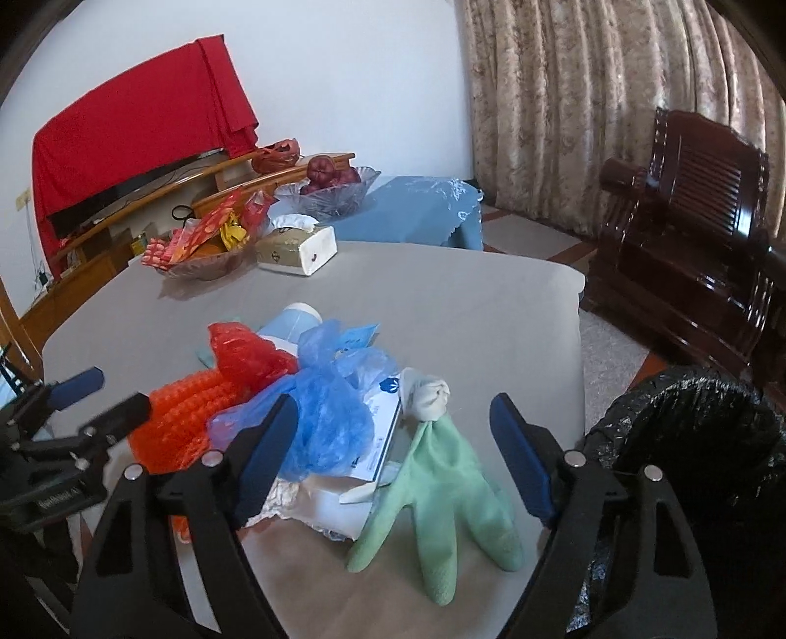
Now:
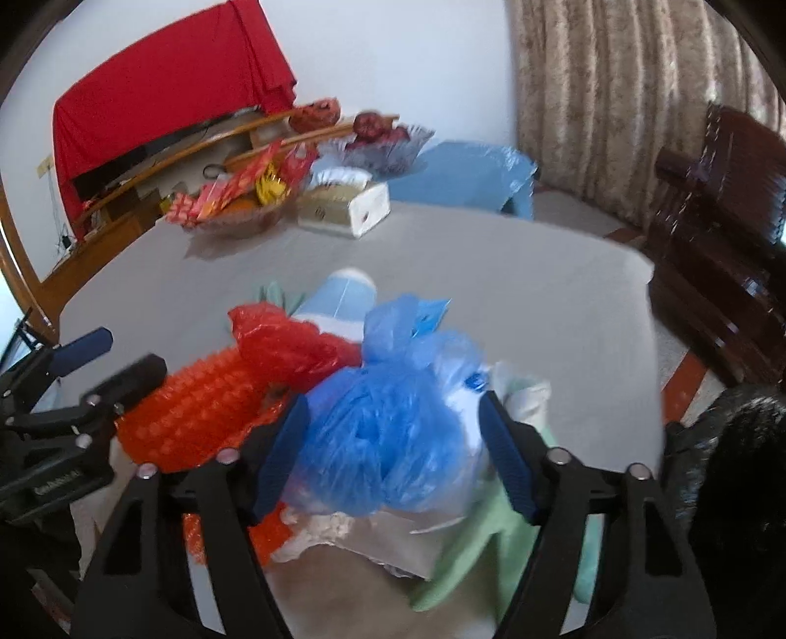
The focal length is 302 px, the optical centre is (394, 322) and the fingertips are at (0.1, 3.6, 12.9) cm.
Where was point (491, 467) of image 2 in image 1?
[404, 451]
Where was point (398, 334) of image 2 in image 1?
[322, 347]
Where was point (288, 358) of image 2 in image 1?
[253, 364]
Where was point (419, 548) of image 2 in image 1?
[350, 516]
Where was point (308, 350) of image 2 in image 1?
[267, 360]
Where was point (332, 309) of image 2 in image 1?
[285, 334]
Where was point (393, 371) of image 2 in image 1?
[315, 372]
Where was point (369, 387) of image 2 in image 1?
[297, 380]
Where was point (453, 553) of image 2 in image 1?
[376, 522]
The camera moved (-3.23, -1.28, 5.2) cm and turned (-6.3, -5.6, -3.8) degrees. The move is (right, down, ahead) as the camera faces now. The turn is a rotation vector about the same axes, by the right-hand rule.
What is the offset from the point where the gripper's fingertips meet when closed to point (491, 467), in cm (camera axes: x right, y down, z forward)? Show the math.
Same point in image 1: (404, 451)
Lens distortion: too large to triangulate
Depth ≈ 13.6 cm
Right of the camera ≈ 4.9 cm
Down from the camera ≈ 7.4 cm
Offset = (right, down, depth) − fingertips = (4.9, 7.4, 13.6) − (0.1, 3.6, 12.9) = (4.8, 3.8, 0.7) cm
Would closing now pinch that exact spot? no
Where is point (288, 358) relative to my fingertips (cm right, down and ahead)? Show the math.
Same point in image 1: (253, 364)
Lens distortion: too large to triangulate
Depth ≈ 14.9 cm
Right of the camera ≈ -5.5 cm
Down from the camera ≈ 1.9 cm
Offset = (right, down, depth) − fingertips = (-5.5, 1.9, 14.9) − (0.1, 3.6, 12.9) = (-5.6, -1.7, 2.0) cm
Would closing now pinch that exact spot? no
